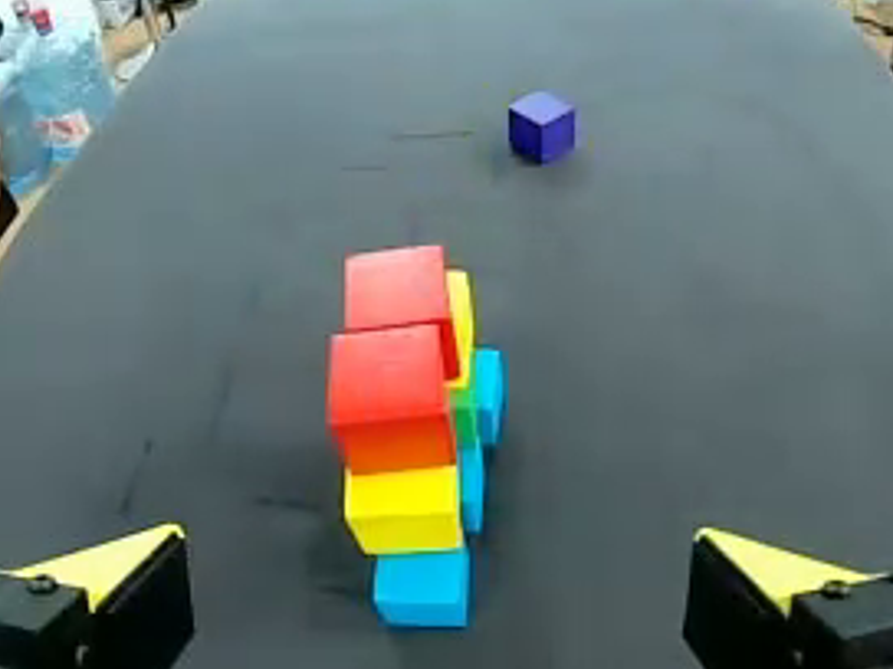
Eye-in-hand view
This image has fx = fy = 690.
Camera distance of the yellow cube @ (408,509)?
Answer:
185 mm
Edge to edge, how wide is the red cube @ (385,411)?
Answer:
30 mm
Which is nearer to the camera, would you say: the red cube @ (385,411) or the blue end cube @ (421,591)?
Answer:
The red cube
